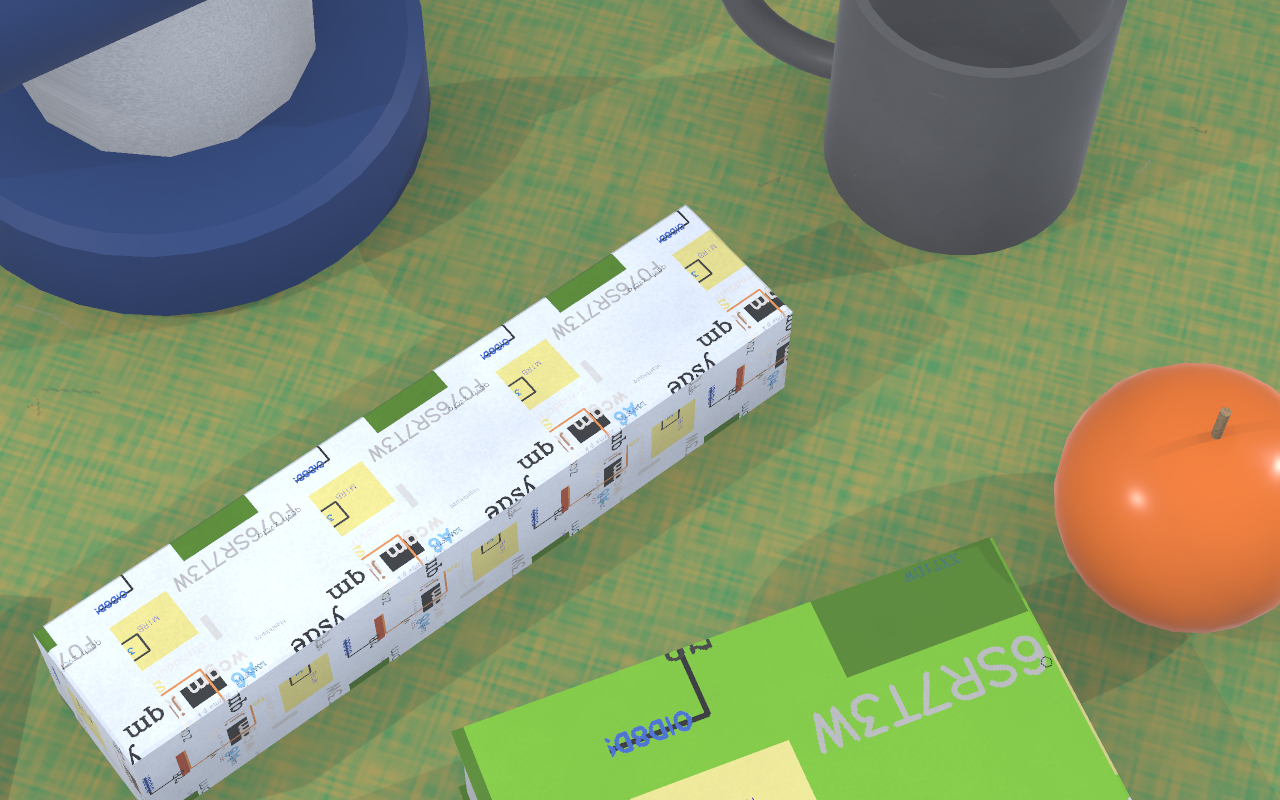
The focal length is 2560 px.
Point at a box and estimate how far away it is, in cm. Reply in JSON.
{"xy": [416, 510], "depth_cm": 59.5}
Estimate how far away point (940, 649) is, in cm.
58.3
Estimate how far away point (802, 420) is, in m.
0.65
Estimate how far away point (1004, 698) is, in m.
0.58
